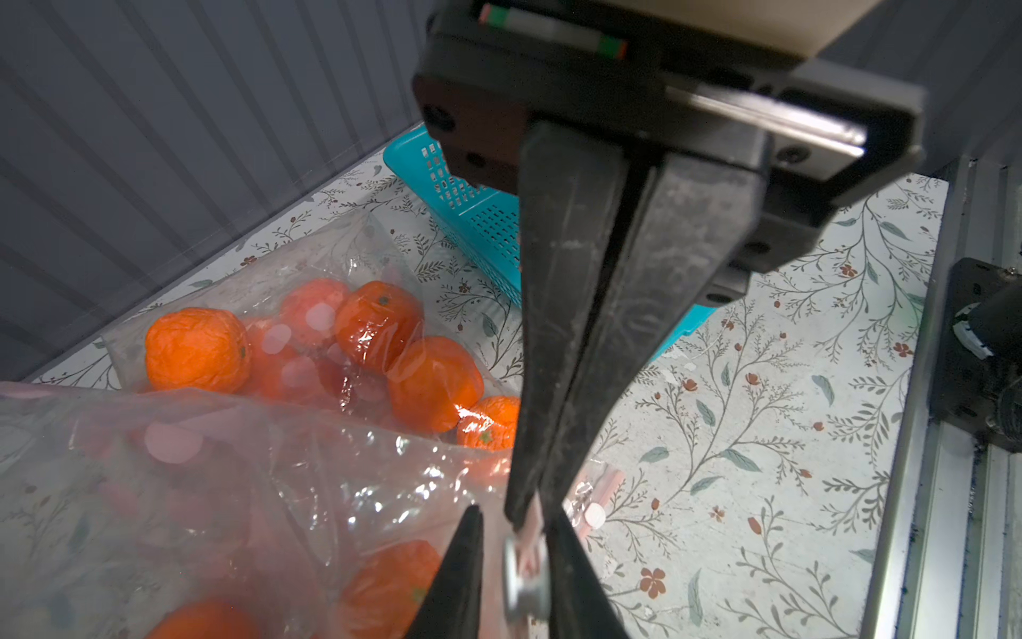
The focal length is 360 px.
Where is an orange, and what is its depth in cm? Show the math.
Pixel: (197, 340)
Opposite edges: (196, 387), (199, 308)
Size in the image = √((199 − 196)² + (387 − 308)²) = 79 px
Real size ≈ 5.3 cm
Depth = focal length × real size ÷ size in the image = 360 × 5.3 ÷ 79 = 24.2 cm
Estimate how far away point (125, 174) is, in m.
0.401
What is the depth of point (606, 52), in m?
0.069
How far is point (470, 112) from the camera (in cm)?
7.6
